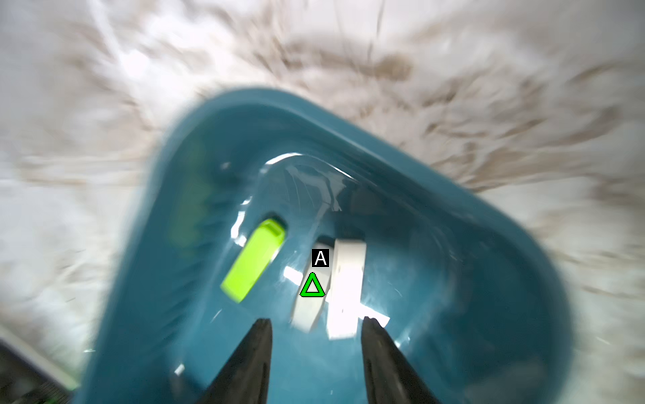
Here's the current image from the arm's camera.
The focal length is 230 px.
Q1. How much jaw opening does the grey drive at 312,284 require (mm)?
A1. 18 mm

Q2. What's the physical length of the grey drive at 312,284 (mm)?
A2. 58 mm

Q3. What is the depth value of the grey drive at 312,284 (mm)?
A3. 144 mm

